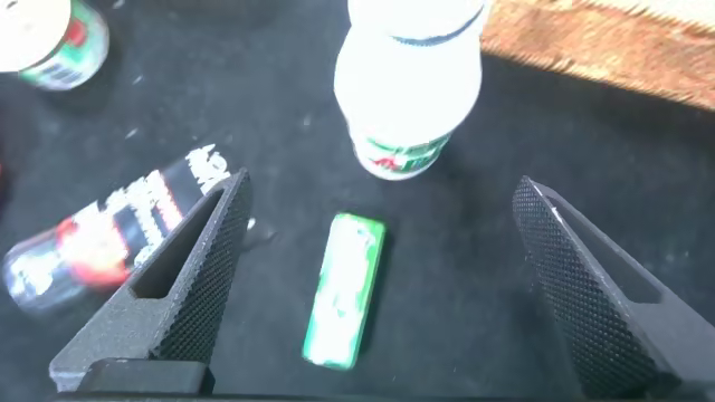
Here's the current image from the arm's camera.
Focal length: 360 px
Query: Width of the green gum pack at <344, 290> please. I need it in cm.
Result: about 3.1 centimeters
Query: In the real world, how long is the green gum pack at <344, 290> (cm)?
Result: about 8.6 centimeters
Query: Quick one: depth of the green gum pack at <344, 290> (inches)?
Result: about 8.0 inches
